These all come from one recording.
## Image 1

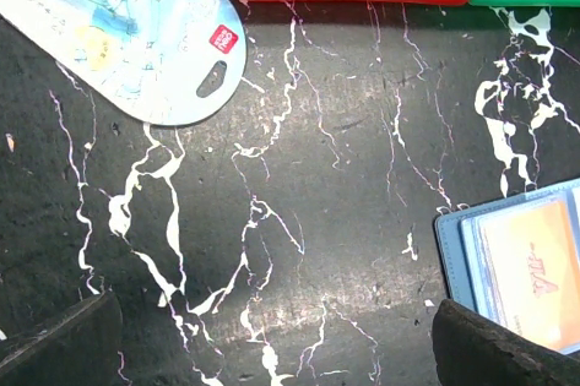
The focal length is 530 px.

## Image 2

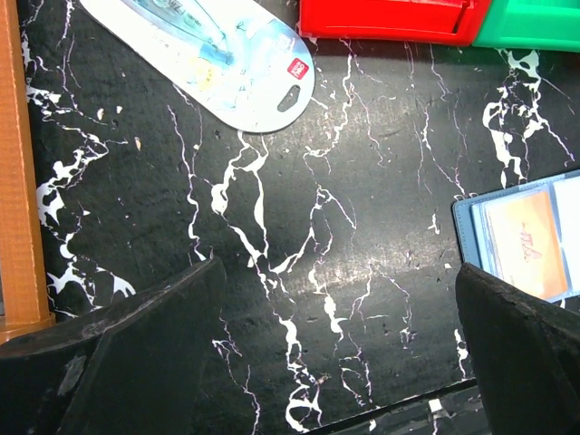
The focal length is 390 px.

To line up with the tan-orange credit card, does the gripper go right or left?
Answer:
right
